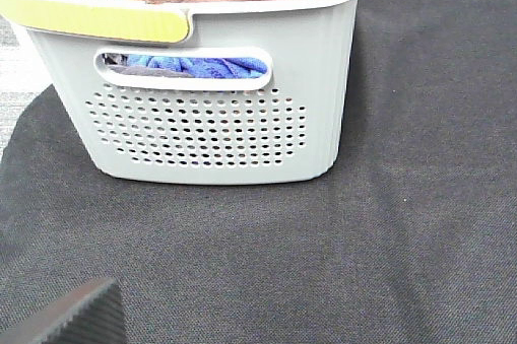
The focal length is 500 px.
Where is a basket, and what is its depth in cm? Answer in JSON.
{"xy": [269, 128], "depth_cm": 40.9}
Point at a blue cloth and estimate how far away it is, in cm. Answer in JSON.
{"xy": [245, 67], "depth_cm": 41.1}
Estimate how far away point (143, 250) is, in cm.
42.8
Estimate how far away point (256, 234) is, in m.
0.44
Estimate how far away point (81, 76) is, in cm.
36.2
